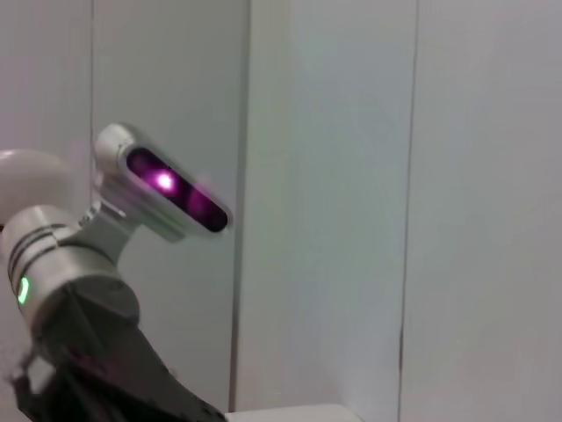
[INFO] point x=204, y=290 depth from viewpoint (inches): 54.2
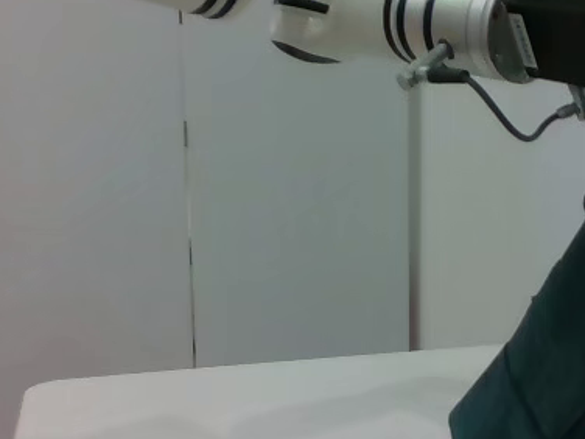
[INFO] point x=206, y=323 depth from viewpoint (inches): 60.5
